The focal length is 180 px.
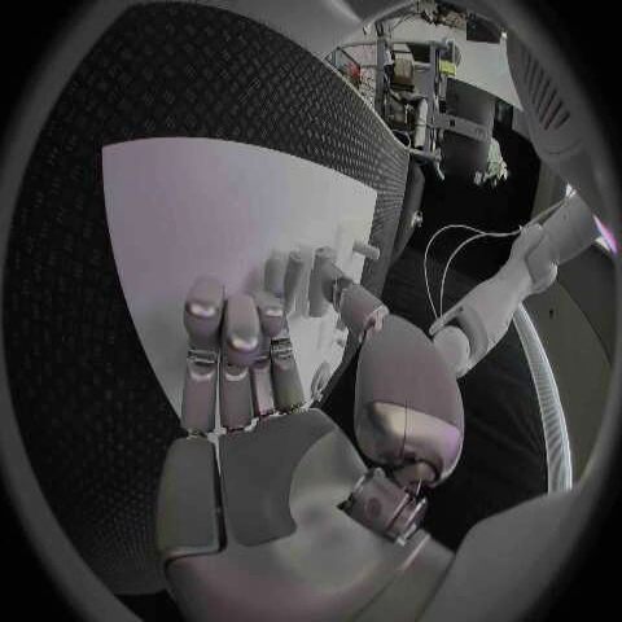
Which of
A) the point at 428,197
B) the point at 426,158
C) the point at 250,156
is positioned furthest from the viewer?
the point at 428,197

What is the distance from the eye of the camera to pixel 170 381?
9.7 cm

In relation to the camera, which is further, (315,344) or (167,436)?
(315,344)

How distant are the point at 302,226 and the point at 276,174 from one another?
5.1cm

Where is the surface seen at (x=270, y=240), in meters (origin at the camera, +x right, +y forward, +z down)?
(-0.029, 0.135, -0.045)

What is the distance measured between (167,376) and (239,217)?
10.0 centimetres

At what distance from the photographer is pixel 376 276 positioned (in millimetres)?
529

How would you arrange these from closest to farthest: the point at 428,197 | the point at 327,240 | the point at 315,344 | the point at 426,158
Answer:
the point at 327,240 → the point at 315,344 → the point at 426,158 → the point at 428,197

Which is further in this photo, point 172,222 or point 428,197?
point 428,197

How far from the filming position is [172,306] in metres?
0.09

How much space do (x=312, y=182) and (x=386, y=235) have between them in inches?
16.67

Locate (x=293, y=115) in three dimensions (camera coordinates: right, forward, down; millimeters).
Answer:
(-10, 108, -125)

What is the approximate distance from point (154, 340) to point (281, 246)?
11.3 centimetres

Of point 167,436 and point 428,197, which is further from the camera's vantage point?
point 428,197

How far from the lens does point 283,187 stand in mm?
125

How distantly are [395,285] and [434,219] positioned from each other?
3.758 feet

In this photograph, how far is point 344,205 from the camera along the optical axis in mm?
211

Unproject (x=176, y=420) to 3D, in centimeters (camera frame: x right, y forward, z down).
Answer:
(-10.8, 11.2, 7.4)

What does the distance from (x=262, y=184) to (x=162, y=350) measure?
111 mm

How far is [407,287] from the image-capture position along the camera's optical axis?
1.76 m

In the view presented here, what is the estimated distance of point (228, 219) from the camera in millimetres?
100

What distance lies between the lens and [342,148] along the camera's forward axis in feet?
0.57

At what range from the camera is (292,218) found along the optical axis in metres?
0.15
